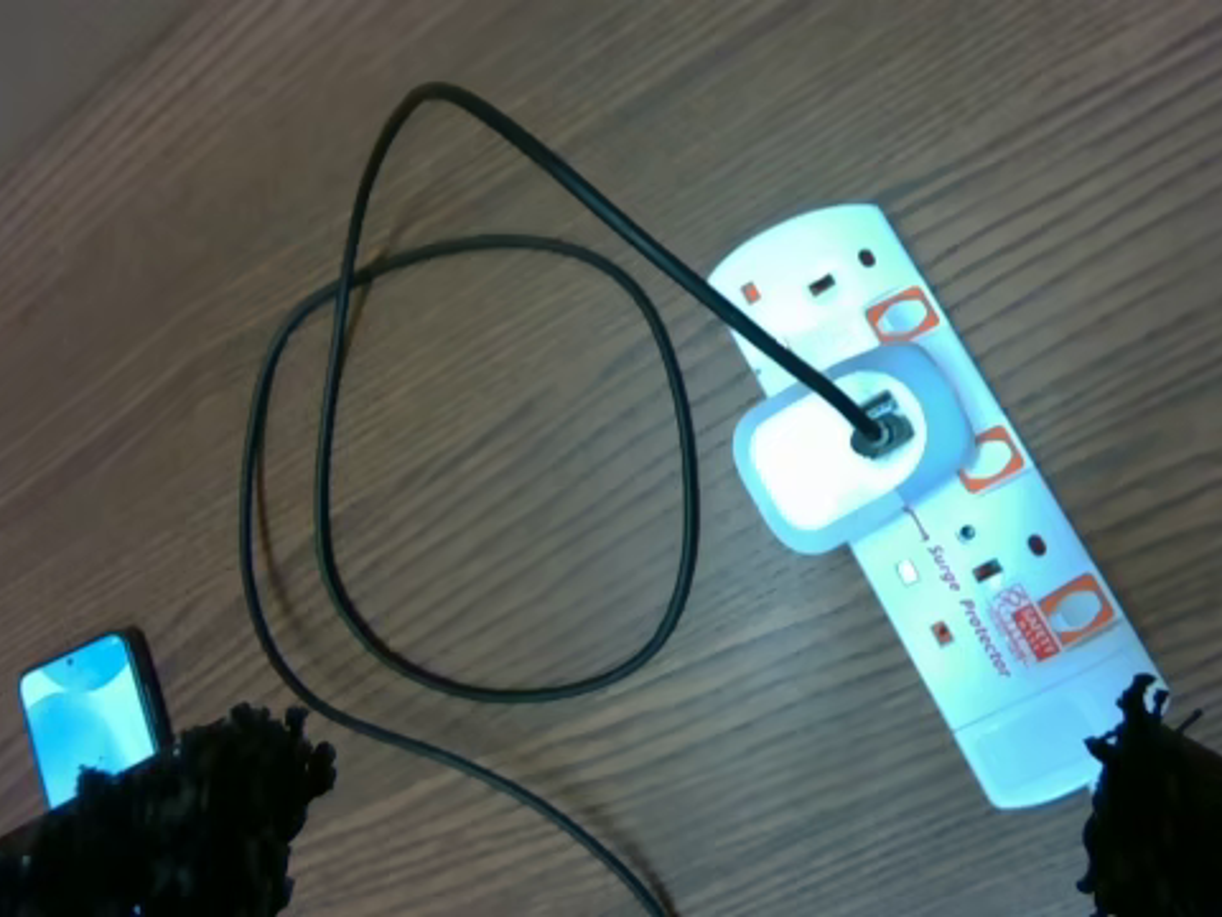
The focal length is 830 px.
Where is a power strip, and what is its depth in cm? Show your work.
Location: (1024, 645)
Endpoints: (852, 549), (1026, 452)
Span in pixels = √((1026 - 852)² + (549 - 452)²) = 199 px
Actual span ≈ 6.4 cm
Distance from the camera = focal length × actual span / span in pixels = 830 × 6.4 / 199 = 26.7 cm
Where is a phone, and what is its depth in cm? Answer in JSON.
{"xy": [90, 696], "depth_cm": 38.6}
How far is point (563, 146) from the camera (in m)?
0.339
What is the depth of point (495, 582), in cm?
34.0
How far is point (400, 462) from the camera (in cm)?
35.4
